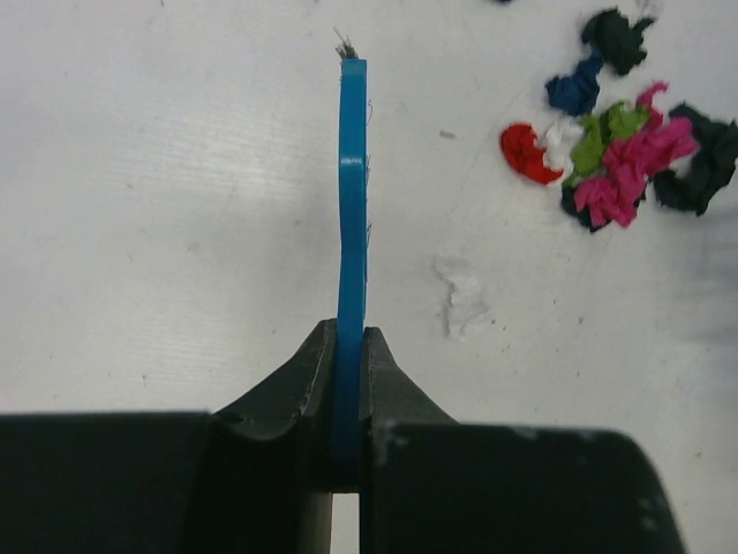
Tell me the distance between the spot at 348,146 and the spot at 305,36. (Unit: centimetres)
Roughly 21.8 cm
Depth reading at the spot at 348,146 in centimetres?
Roughly 12.3 cm
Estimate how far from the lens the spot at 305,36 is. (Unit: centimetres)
Roughly 29.7 cm
